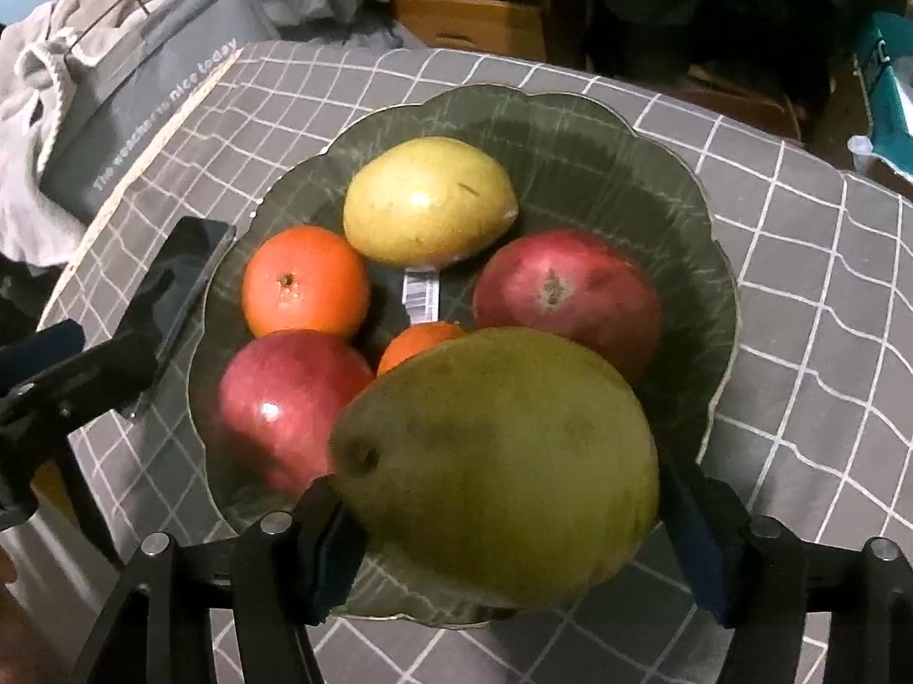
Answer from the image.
Query: A person faces the camera. To push the yellow fruit near 431,199 toward the dark apple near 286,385, which way should they slide it, their right or left?
Result: Right
Query: If pixel rows were numbered from the bottom of the photo upward, which of the yellow fruit near 431,199 or the dark apple would sit on a higher-numbered row?
Result: The yellow fruit
Query: Starting at the yellow fruit near 431,199 in the picture, which direction, left or right, leads horizontally to the dark apple?
Result: Left
Query: If the image is revealed gradually from the bottom up, which of the large orange near 307,278 or the dark apple appears first?
Result: The dark apple
